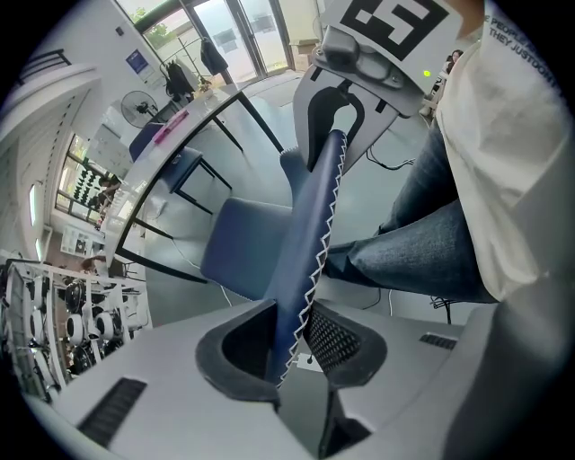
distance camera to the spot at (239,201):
24.4 inches
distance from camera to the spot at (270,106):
62.4 inches
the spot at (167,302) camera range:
41.9 inches
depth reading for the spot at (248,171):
50.1 inches
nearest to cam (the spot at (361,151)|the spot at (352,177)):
the spot at (361,151)
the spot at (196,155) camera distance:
33.6 inches
